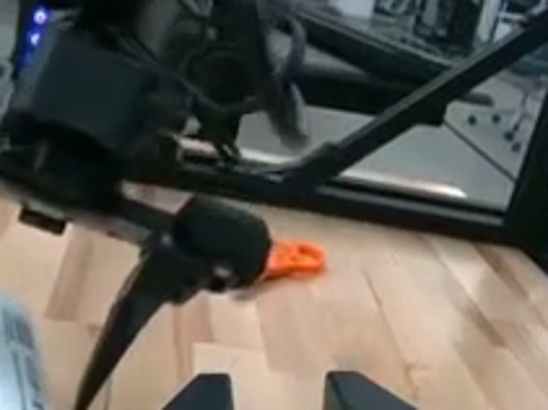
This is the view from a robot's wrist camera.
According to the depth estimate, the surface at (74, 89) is 0.31 metres from the camera.
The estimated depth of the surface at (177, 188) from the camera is 0.75 metres.
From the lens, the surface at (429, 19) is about 4.12 metres away.
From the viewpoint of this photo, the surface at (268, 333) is 0.52 metres away.
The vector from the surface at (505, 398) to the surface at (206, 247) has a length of 0.26 metres.
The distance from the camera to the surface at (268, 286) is 0.59 metres.
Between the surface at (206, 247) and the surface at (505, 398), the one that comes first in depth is the surface at (206, 247).
